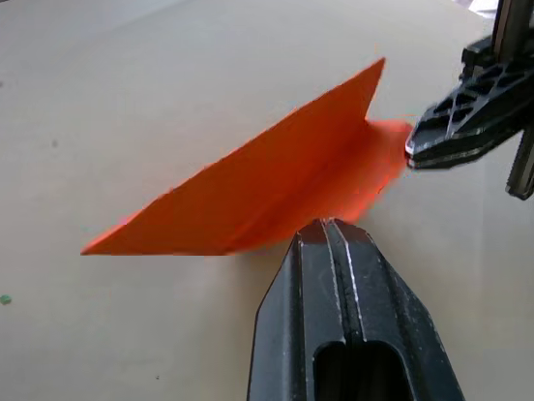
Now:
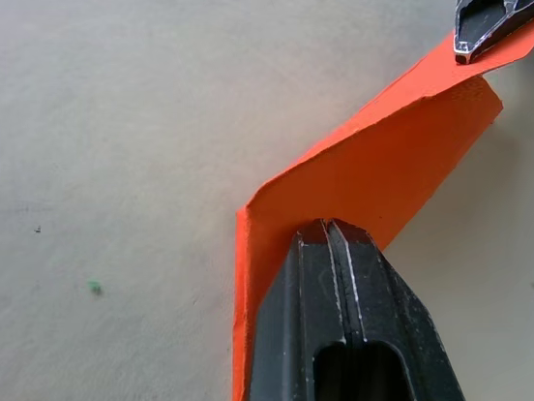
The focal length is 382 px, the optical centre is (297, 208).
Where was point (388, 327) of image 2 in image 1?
on the gripper
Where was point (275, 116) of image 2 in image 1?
hidden
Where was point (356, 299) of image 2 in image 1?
on the gripper
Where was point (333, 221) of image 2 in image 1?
on the gripper
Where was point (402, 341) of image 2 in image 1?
on the gripper
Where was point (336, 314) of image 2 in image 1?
on the gripper
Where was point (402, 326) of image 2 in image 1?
on the gripper
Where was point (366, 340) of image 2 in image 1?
on the gripper
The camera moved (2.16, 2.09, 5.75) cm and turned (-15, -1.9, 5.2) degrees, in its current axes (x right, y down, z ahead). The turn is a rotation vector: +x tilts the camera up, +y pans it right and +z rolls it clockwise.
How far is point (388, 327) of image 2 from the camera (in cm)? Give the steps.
In image 1: it moves with the camera, so can't triangulate
Depth ≈ 6.0 cm
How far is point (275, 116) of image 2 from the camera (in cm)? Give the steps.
In image 1: hidden, so can't triangulate
Depth ≈ 12.6 cm
